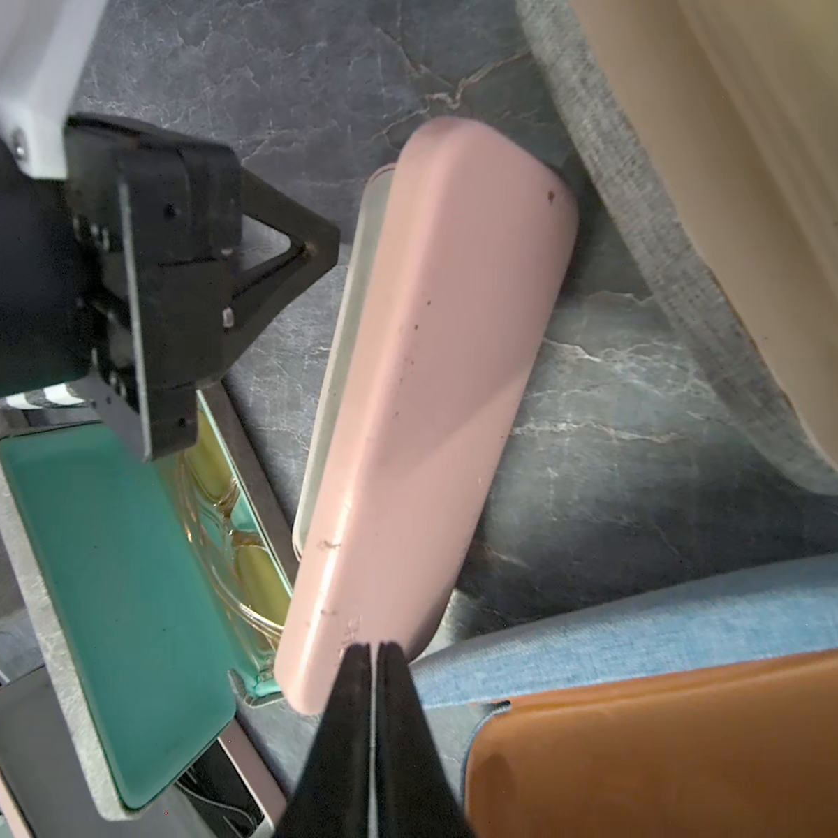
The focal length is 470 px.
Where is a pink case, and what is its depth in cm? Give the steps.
Pixel: (482, 214)
Edge pixels: (375, 642), (501, 135)
Apparent span = sqrt((501 - 375)**2 + (642 - 135)**2) = 522 px
Physical span ~ 14.2 cm
Distance from the camera = focal length * physical span / apparent span = 470 * 14.2 / 522 = 12.8 cm
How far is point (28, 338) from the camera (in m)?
0.100
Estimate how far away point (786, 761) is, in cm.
13.8
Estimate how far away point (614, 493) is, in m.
0.166
